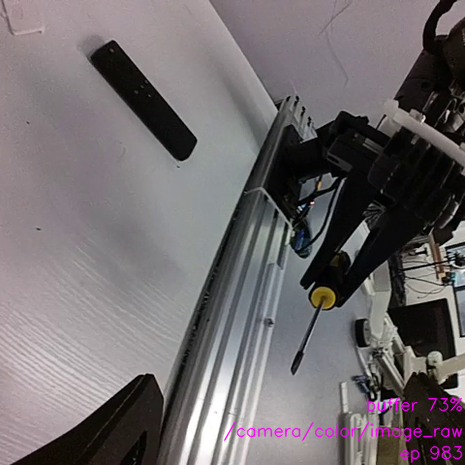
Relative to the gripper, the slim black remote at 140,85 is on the left.
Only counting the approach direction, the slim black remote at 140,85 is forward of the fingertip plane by 10.3 in.
